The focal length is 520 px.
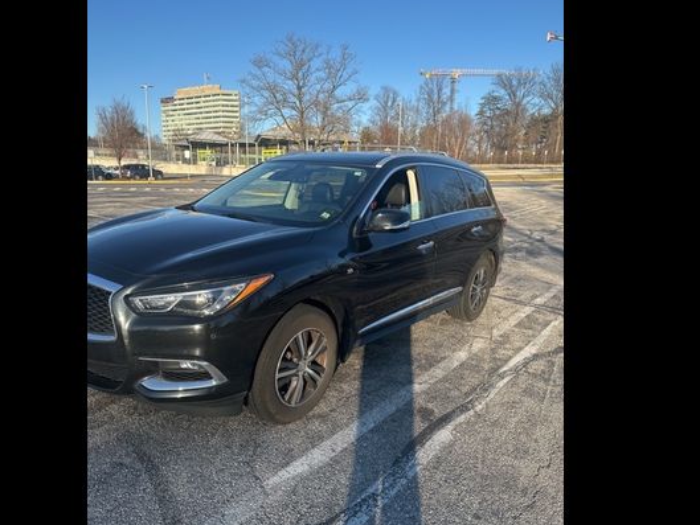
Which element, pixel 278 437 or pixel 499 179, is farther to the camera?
pixel 499 179

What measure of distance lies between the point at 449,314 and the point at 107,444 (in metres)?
3.87

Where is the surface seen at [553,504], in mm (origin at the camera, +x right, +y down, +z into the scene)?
(1060, 1260, 2704)

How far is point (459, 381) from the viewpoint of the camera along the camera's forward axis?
4.16 m

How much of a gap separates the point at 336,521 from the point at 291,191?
8.92ft

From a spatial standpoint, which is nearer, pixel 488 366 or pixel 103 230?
pixel 103 230

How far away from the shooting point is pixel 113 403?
3444 millimetres

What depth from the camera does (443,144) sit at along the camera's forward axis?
2539 inches

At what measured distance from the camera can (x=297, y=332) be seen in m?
3.18

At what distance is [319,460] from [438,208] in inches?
107

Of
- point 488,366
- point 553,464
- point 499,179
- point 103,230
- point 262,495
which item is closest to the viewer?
point 262,495

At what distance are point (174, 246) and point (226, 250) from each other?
0.36 m

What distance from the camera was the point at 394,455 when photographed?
3027mm

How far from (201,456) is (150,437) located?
402 mm

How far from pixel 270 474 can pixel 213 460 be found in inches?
13.7

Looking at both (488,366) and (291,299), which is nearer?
(291,299)

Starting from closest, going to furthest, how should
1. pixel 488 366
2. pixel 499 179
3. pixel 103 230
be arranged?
1. pixel 103 230
2. pixel 488 366
3. pixel 499 179

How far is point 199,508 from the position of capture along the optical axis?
8.13 feet

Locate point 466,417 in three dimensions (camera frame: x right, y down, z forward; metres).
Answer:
(0.80, 1.06, 3.56)

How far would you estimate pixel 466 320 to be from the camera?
5669 mm

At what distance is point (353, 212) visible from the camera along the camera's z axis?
3859 mm

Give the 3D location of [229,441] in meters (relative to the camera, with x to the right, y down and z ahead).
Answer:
(-0.73, 1.09, 3.09)

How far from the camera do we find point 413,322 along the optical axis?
445 centimetres
